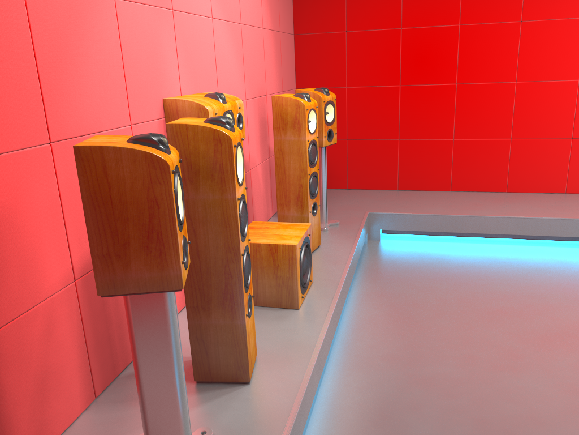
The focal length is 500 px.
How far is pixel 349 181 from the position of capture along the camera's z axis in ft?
16.6

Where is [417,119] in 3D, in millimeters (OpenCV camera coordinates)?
(1198, -922, 4712)

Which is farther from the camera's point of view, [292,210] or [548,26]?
[548,26]

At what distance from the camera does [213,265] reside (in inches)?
73.7

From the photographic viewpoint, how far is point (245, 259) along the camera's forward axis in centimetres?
192

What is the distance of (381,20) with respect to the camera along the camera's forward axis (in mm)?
4541

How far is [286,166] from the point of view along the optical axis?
10.6ft

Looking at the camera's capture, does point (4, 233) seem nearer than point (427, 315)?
Yes

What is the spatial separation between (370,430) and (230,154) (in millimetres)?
1278

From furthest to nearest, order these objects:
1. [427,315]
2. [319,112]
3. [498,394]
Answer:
[319,112] > [427,315] > [498,394]

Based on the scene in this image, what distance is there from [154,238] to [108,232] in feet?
0.39

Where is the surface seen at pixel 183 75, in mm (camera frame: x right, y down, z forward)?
(-547, -731, 2588)

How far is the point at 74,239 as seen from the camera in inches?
71.1

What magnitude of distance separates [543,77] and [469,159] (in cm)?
92

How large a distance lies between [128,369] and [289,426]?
2.63ft

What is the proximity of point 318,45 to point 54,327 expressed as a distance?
3780 mm

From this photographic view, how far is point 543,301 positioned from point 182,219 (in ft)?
8.48

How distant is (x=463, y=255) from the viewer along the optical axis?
154 inches

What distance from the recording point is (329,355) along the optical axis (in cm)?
264

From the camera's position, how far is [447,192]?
480cm

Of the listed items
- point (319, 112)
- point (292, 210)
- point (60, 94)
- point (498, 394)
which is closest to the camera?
point (60, 94)

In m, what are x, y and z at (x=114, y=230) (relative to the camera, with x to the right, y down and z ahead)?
(-0.45, 0.03, 1.30)

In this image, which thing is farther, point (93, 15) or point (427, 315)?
point (427, 315)
